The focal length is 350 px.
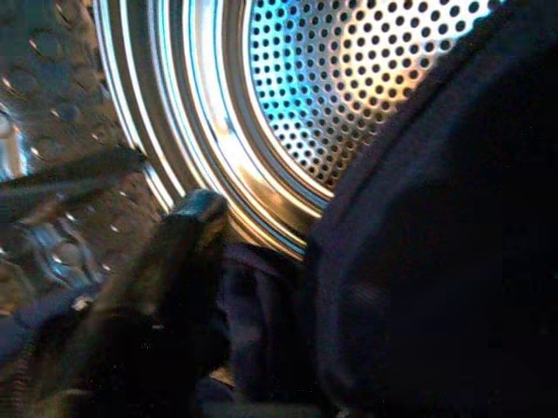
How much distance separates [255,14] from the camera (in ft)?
1.263

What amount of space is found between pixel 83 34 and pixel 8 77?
0.282ft

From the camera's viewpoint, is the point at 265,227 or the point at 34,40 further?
the point at 265,227

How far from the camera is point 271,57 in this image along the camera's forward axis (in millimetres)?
398

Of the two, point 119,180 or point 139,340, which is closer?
point 139,340

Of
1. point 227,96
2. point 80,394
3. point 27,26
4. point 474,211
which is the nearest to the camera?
point 80,394

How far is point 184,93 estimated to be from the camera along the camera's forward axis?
0.414 metres

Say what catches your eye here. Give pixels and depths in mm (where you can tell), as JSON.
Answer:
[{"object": "dark garment", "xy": [437, 261]}, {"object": "drum", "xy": [349, 96], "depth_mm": 379}]

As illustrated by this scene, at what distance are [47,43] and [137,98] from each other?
0.095m

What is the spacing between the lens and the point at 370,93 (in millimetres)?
366

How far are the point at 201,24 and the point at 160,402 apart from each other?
0.400 meters

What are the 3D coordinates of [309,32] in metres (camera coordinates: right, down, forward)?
(0.033, -0.184, 0.374)

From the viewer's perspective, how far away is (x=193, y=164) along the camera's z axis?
432mm

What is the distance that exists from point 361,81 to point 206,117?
185 mm

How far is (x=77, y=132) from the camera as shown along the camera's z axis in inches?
14.33

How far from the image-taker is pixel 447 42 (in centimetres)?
31.6

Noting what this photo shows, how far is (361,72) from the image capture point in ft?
1.198

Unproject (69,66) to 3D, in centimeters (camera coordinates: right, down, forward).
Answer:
(-20.7, -13.7, 34.6)
